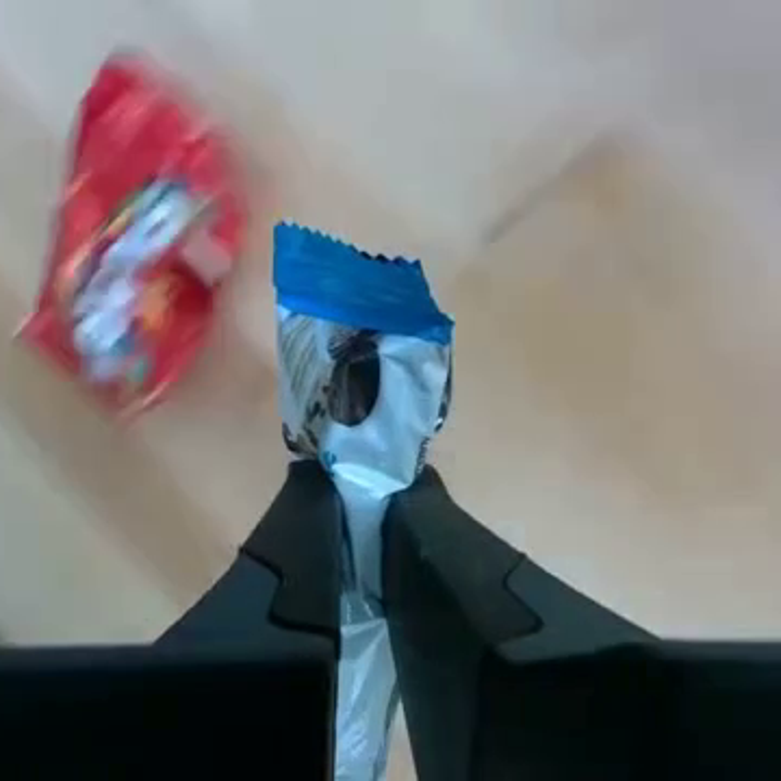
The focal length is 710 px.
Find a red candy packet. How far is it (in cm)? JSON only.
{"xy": [150, 213], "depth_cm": 16.8}
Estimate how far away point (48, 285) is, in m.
0.182
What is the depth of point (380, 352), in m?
0.099
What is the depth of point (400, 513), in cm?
8.8
